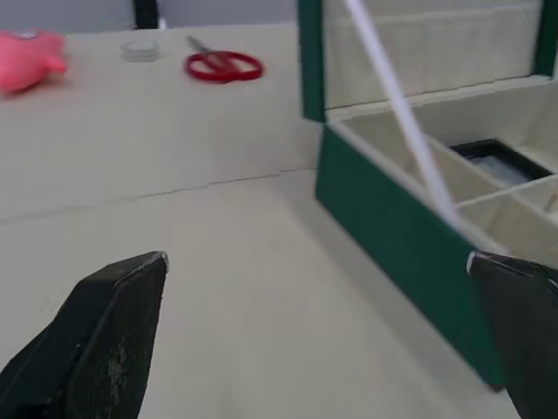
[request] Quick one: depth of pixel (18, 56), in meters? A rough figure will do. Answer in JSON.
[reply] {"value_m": 0.41}
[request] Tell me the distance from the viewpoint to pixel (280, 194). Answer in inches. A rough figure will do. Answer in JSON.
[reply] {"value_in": 12}
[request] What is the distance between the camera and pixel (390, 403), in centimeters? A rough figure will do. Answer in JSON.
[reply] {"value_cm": 19}
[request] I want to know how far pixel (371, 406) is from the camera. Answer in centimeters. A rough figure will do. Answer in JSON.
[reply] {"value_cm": 19}
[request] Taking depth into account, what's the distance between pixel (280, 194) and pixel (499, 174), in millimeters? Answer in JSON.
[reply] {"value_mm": 166}
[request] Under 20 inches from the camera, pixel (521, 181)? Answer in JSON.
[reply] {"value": true}
